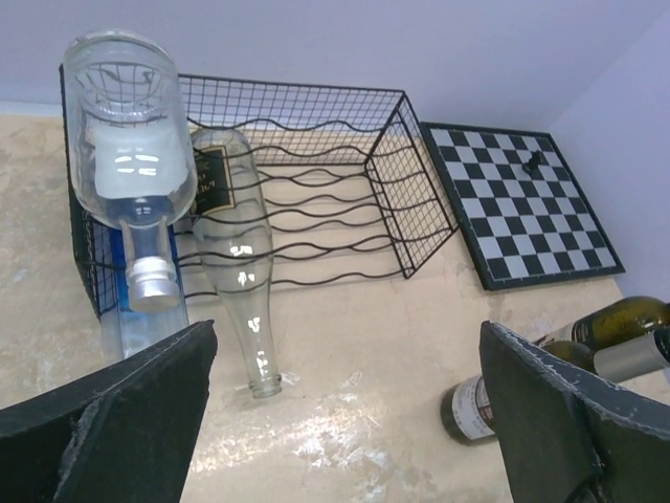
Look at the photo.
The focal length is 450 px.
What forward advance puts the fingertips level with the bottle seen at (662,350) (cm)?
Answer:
It's 8 centimetres.
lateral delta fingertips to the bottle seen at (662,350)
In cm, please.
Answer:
Probably 22 centimetres to the right.
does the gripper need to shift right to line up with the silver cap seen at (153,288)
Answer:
No
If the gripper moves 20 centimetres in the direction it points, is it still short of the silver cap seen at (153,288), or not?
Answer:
No
